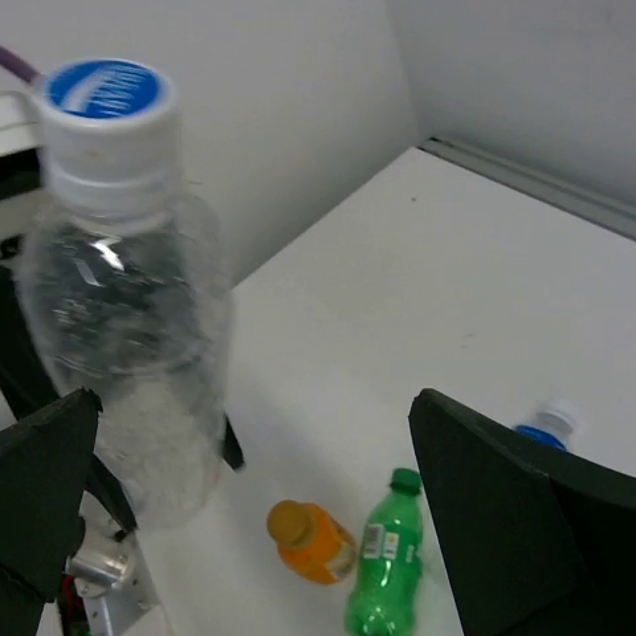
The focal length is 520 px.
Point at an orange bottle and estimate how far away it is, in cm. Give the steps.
Location: (313, 541)
Edge pixels: (287, 566), (331, 517)
Size in pixels = √((331 − 287)² + (566 − 517)²) = 66 px
Actual size ≈ 6.1 cm
Distance = focal length × actual size / size in pixels = 520 × 6.1 / 66 = 48.1 cm
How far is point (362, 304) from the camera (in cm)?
72.9
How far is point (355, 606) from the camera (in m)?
0.463
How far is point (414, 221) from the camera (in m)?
0.779
